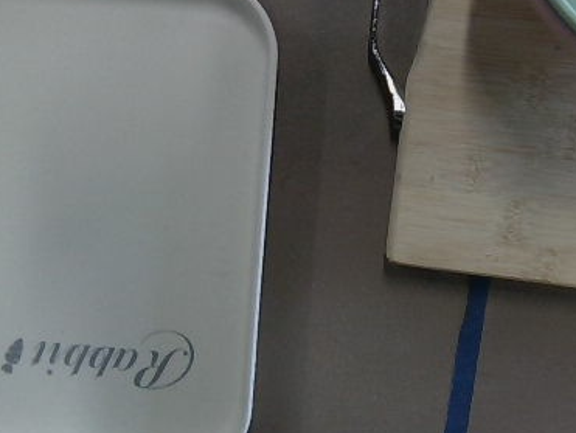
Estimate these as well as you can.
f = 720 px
range to pixel [356, 120]:
0.309 metres
camera-to-pixel [544, 157] distance:
0.291 metres
pixel [258, 322] distance from lens:
0.321 metres
pixel [291, 169] distance to camera:
0.314 metres
pixel [559, 236] range from camera:
0.294 metres
